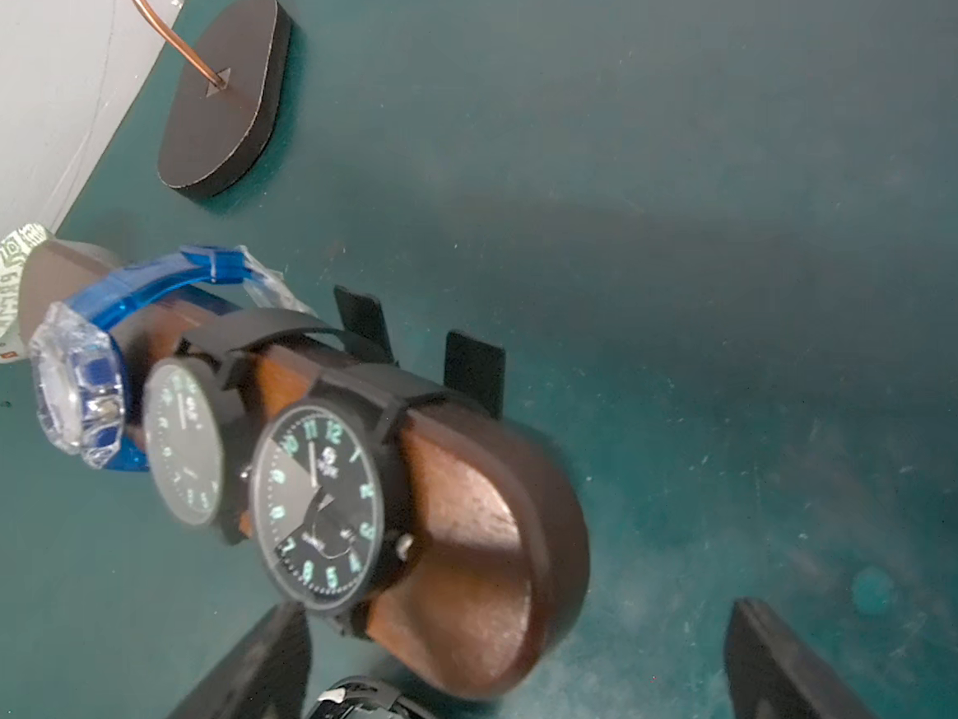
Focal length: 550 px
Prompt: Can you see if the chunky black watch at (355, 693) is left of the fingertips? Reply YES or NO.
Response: YES

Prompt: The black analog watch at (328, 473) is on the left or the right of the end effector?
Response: left

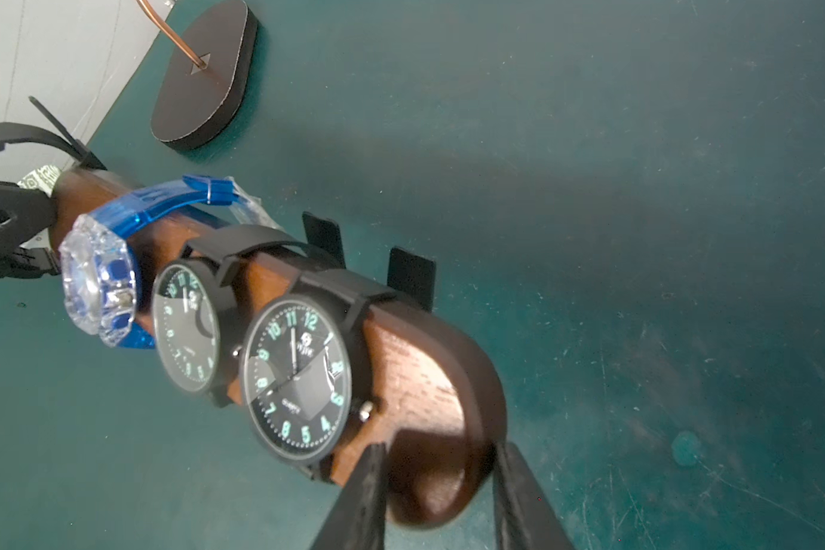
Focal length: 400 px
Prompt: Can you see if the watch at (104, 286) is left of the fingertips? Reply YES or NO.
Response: YES

